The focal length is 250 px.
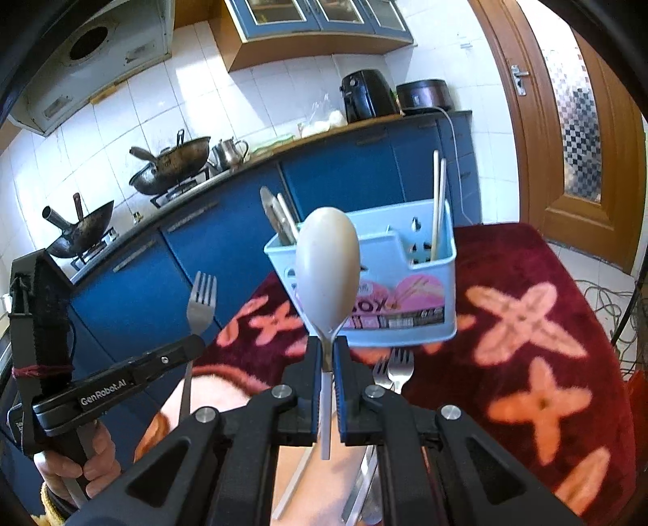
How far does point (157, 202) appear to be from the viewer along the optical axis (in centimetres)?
72.5

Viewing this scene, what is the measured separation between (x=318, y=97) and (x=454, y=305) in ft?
4.455

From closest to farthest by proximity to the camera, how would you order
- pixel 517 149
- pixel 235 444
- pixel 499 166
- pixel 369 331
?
pixel 235 444
pixel 369 331
pixel 517 149
pixel 499 166

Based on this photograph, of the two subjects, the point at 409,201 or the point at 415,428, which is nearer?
the point at 415,428

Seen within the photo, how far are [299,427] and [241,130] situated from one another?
1.251m

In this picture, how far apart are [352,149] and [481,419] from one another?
0.831 meters

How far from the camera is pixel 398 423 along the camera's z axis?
64 millimetres

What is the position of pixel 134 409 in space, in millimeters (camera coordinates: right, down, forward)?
(-662, 447, 589)

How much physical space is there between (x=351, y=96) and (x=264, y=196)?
3.413ft

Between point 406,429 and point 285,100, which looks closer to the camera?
point 406,429

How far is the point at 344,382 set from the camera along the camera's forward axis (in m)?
0.088

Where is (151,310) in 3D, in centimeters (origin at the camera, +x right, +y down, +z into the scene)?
(-49.5, 8.3, 58.3)

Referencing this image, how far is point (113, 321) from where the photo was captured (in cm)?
52.0

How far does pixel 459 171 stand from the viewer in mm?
1117

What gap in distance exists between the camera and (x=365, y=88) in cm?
88.5

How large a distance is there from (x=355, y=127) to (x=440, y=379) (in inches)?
31.18

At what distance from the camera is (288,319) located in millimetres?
380

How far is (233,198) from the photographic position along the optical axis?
623 mm

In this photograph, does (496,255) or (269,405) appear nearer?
(269,405)

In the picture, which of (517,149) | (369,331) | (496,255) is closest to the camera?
(369,331)

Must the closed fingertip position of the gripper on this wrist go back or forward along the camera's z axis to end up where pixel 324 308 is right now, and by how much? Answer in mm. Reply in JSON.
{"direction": "back", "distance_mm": 20}

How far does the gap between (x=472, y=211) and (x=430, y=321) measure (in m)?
1.407

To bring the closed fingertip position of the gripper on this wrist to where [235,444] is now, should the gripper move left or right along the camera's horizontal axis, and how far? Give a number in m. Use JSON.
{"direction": "left", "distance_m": 0.026}

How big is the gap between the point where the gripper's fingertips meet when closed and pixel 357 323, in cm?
14.9

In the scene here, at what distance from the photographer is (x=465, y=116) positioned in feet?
3.420

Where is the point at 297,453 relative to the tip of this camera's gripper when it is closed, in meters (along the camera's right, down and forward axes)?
(-0.026, 0.122, 0.059)

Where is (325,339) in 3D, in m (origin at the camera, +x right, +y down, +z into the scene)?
(0.000, 0.028, 0.115)
